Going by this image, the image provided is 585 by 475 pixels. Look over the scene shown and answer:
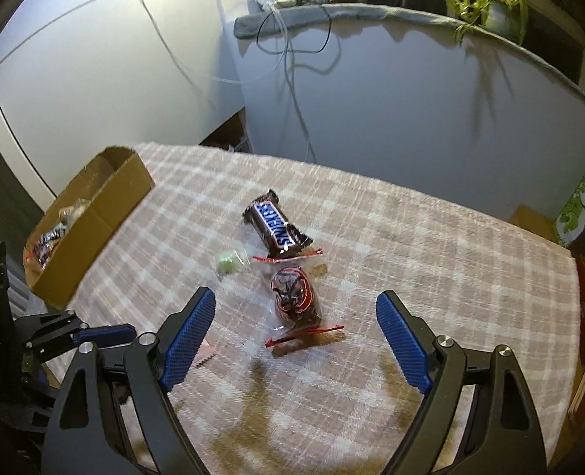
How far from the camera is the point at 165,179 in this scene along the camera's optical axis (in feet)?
1.013

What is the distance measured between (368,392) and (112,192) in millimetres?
352

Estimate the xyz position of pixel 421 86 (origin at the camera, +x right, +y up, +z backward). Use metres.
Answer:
(0.304, 0.353, -0.407)

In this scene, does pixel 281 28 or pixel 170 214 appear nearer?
pixel 170 214

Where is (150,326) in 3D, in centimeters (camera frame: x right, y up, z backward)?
(-13.4, -8.5, -18.2)

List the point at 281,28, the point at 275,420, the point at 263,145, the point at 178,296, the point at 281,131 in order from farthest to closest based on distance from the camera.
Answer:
the point at 263,145 → the point at 281,131 → the point at 281,28 → the point at 178,296 → the point at 275,420

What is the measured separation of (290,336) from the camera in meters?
0.152

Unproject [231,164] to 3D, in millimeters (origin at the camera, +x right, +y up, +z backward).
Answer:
(-82, 97, -298)

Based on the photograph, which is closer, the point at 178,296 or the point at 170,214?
the point at 178,296

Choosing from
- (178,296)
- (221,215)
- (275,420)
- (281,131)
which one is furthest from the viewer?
(281,131)

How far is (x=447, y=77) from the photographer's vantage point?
0.354 metres

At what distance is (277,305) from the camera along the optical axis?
157 millimetres

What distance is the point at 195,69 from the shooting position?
1.559 feet

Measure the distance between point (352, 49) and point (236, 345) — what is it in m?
0.616

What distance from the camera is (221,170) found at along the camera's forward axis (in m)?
0.294

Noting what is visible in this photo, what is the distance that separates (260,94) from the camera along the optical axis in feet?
2.114

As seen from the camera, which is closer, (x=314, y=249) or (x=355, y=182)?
(x=314, y=249)

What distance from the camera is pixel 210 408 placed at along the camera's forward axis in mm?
137

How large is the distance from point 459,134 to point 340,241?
0.517m

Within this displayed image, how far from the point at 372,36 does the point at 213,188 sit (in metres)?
0.493

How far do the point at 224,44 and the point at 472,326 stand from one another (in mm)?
823

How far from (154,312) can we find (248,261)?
0.353ft

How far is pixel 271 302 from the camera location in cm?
18.6
